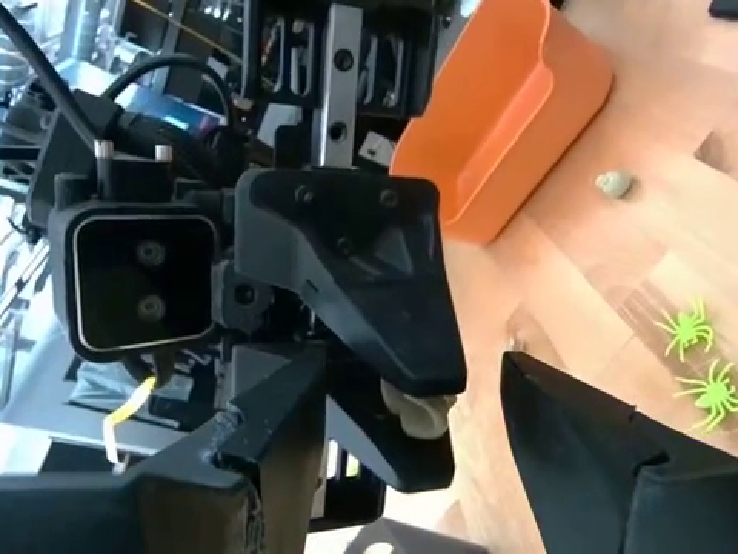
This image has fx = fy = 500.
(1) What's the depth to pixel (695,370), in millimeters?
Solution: 244mm
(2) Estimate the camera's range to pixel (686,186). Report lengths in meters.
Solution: 0.28m
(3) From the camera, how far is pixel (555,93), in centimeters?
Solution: 36cm
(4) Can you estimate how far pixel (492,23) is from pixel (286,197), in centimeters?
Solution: 39cm
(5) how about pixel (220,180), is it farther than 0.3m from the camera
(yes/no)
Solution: no
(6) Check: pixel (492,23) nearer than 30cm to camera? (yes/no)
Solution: no
